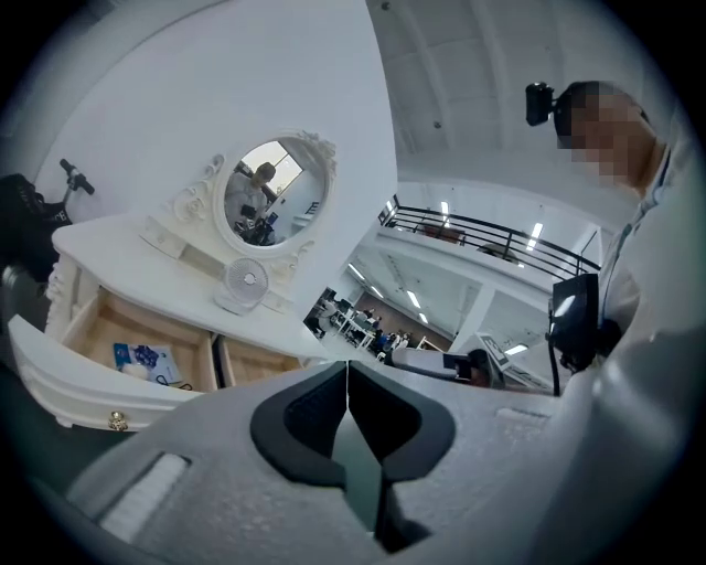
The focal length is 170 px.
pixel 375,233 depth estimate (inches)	148
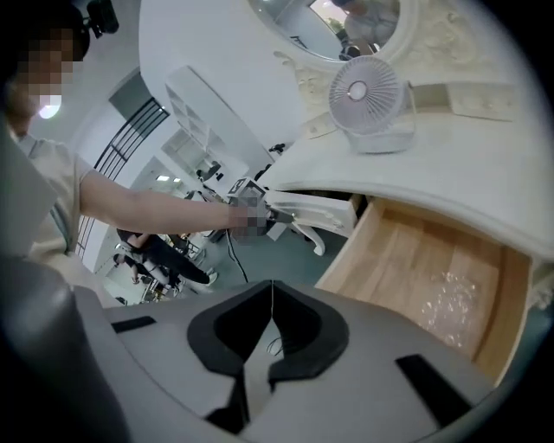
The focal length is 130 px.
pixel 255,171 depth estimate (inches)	47
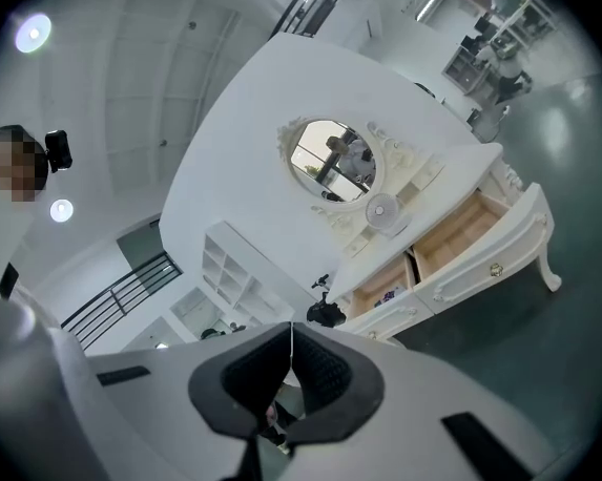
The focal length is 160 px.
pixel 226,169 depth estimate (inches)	50
